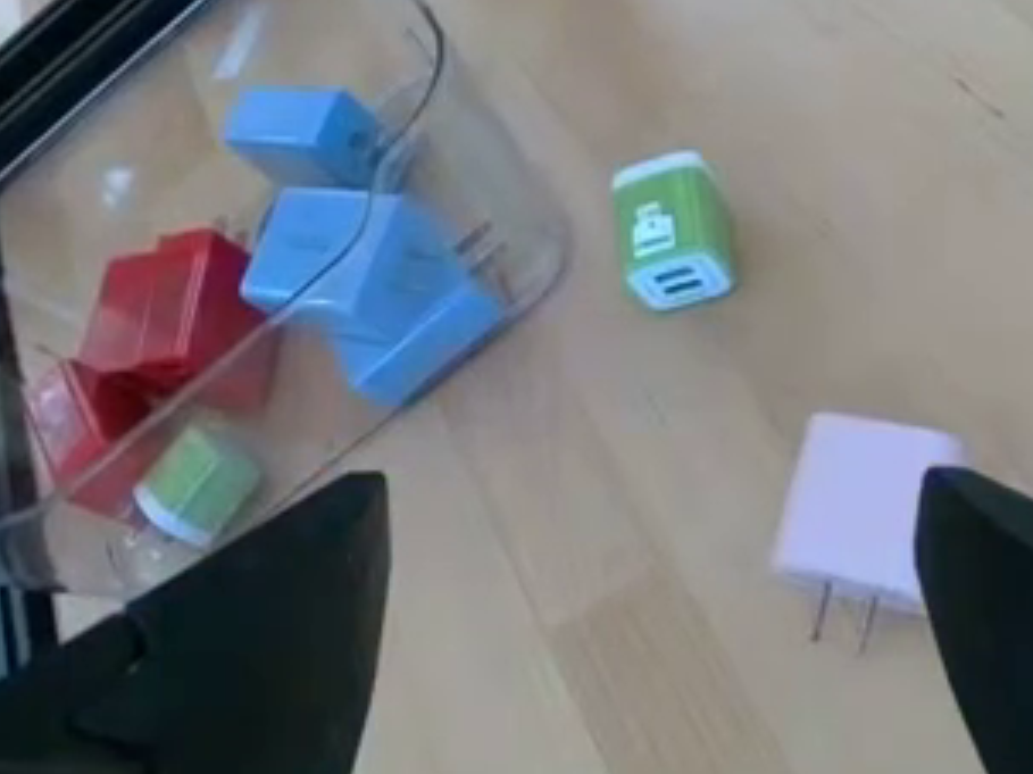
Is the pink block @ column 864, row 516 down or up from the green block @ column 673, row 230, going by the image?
down

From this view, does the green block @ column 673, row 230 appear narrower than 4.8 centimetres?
yes

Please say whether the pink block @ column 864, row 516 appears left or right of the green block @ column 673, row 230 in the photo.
right

